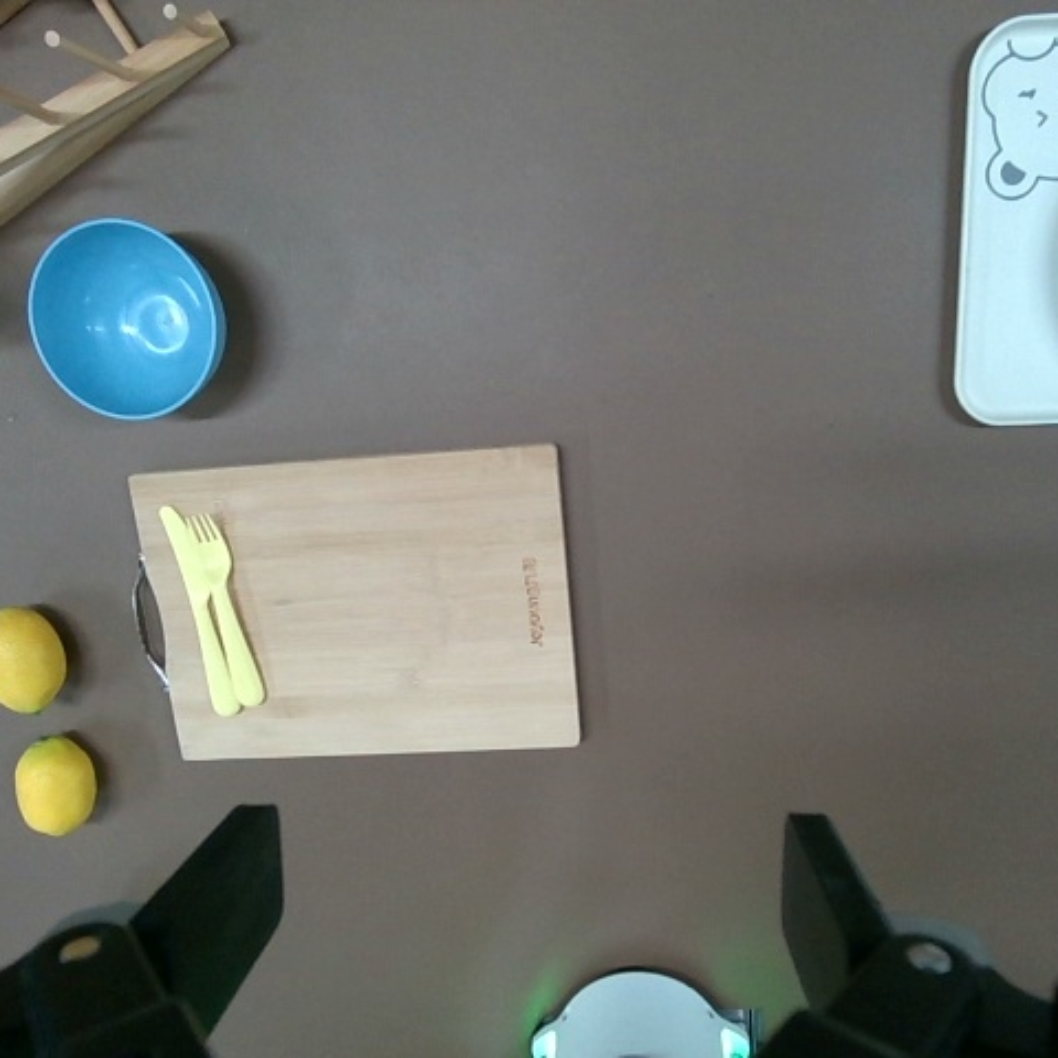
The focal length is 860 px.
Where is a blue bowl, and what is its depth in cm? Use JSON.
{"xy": [122, 307], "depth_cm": 61.9}
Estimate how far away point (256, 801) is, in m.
0.72
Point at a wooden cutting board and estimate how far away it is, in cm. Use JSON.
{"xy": [400, 585], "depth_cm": 65.8}
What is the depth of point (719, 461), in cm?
63.6
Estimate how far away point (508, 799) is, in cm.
70.5
